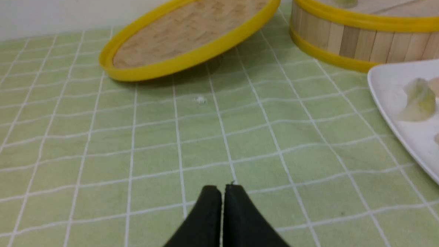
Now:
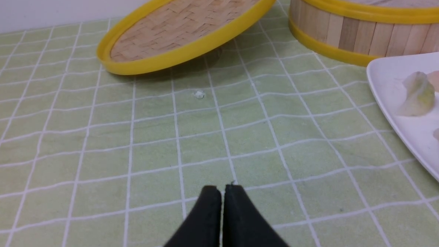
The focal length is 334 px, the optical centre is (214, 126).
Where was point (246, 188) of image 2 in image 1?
[247, 190]
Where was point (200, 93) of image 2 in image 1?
[202, 99]
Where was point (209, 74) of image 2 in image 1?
[210, 80]
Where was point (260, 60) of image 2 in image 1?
[261, 67]
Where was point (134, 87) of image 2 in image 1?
[135, 92]
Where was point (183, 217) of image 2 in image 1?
[184, 217]
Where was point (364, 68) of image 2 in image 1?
[365, 74]
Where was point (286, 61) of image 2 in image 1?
[287, 68]
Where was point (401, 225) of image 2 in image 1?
[403, 228]
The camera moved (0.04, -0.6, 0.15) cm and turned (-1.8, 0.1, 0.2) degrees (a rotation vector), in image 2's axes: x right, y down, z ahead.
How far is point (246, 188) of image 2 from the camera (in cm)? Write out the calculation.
In image 1: (247, 190)
Lens distortion: small
With the camera's turn undone = (247, 190) rotated by (1.8, -0.1, -0.2) degrees = (246, 179)
Shift in y = 179 - 188 = -9 px, too small to triangulate
Estimated depth: about 28.8 cm
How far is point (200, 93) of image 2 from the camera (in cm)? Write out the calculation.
In image 1: (202, 99)
Lens distortion: small
With the camera's turn undone = (202, 99) rotated by (1.8, -0.1, -0.2) degrees = (201, 88)
Shift in y = 88 - 93 = -5 px, too small to triangulate
Estimated depth: about 39.5 cm
